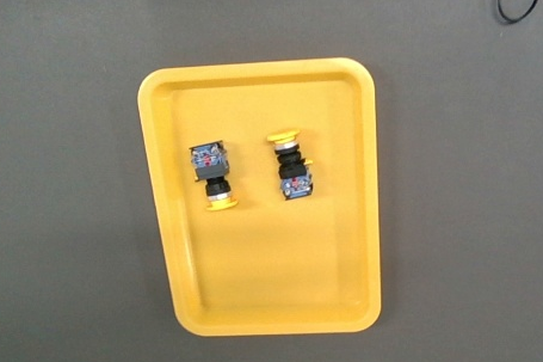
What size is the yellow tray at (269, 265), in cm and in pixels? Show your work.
Actual size ≈ 33.3 cm
Edges: (254, 63), (268, 333)
Size in pixels = √((268 − 254)² + (333 − 63)²) = 270 px
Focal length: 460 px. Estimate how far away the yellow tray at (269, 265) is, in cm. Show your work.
Depth = focal length × actual size ÷ size in pixels = 460 × 33.3 ÷ 270 = 56.7 cm
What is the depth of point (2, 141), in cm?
57.1
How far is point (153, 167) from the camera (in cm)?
54.1
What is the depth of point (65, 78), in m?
0.544
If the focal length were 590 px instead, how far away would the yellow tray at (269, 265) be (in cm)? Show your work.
Depth = focal length × actual size ÷ size in pixels = 590 × 33.3 ÷ 270 = 72.8 cm
